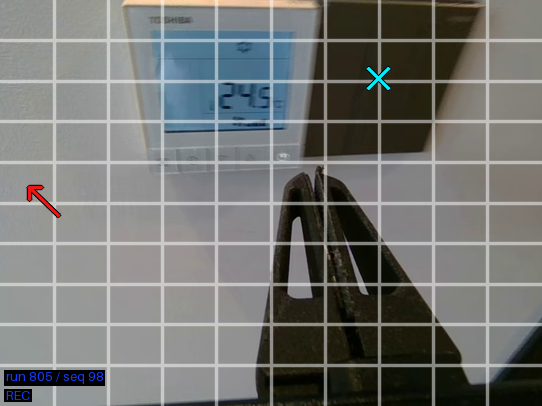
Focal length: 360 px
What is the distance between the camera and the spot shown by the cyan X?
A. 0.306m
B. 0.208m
B

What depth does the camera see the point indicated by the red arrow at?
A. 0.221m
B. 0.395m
A

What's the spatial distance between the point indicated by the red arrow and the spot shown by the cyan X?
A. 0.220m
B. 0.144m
A

